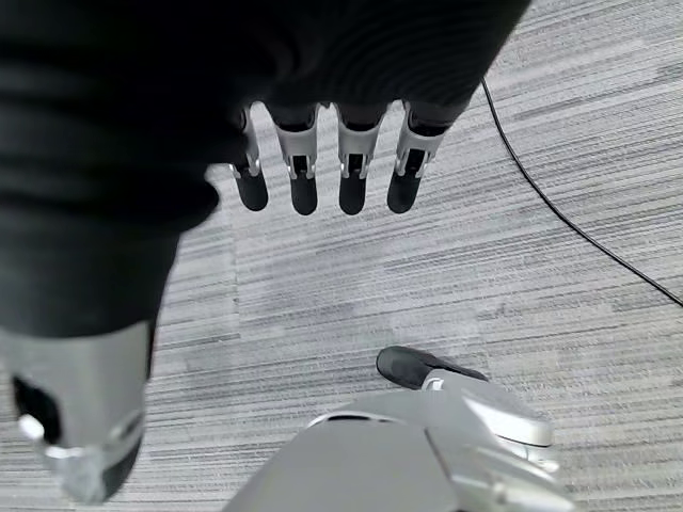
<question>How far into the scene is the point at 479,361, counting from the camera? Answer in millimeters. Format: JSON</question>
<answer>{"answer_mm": 524}</answer>
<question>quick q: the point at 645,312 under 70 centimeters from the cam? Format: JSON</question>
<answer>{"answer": true}</answer>
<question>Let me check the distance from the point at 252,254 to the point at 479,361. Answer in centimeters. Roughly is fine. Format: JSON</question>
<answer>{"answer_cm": 45}</answer>
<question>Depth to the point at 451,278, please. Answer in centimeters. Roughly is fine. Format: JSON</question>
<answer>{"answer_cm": 56}</answer>
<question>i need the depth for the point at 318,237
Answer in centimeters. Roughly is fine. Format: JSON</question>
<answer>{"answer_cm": 64}</answer>
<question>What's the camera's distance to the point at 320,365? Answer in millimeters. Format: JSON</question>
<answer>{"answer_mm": 603}</answer>
